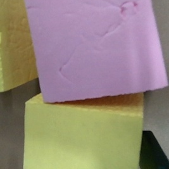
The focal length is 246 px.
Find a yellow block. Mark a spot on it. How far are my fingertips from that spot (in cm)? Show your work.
Where the fingertips would meet: pixel (67, 143), depth ≈ 16.4 cm
Yellow block: pixel (81, 149), depth ≈ 11.6 cm
Forward = object depth - fingertip depth = 11.6 - 16.4 = -4.8 cm
Right of the fingertips ≈ 1.0 cm
Down from the fingertips ≈ -1.5 cm
Straight-line distance = √(forward² + right² + down²) = √((-4.8)² + 1.0² + (-1.5)²) = 5.1 cm
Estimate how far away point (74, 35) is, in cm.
11.2
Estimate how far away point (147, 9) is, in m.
0.11
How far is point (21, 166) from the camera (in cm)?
19.4
